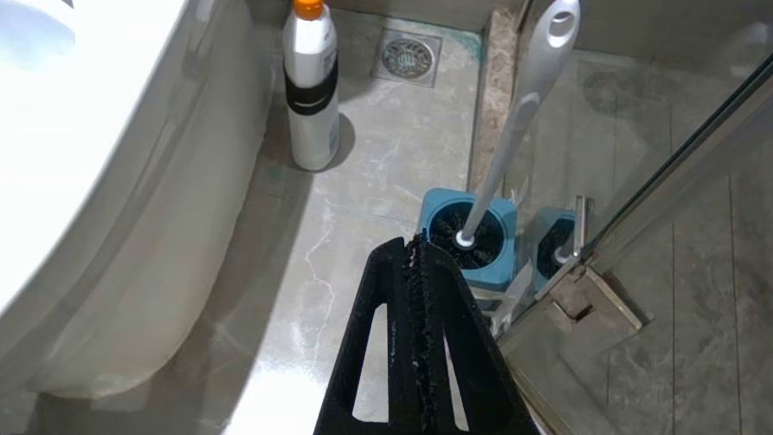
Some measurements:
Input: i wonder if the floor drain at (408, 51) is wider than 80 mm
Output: yes
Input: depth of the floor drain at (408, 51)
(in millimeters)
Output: 918 mm
